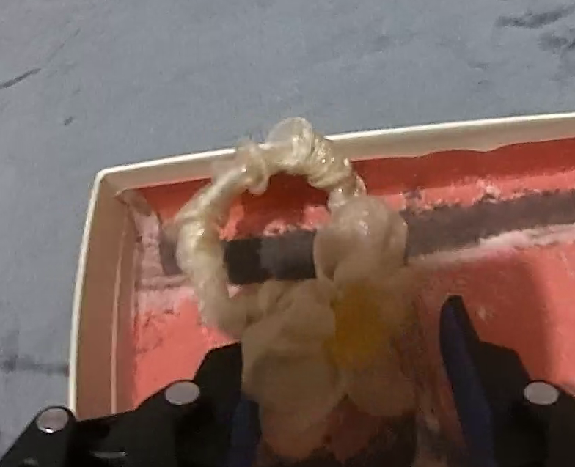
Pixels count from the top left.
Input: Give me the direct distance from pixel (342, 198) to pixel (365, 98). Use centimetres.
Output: Straight line: 6.3 centimetres.
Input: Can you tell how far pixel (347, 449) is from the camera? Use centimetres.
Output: It's about 12.8 centimetres away.
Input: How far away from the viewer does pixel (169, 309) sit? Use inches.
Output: It's about 6.1 inches away.
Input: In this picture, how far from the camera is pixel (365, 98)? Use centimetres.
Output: Approximately 18.0 centimetres.
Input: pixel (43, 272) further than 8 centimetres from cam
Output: yes
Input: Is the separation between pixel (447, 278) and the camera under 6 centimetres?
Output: no
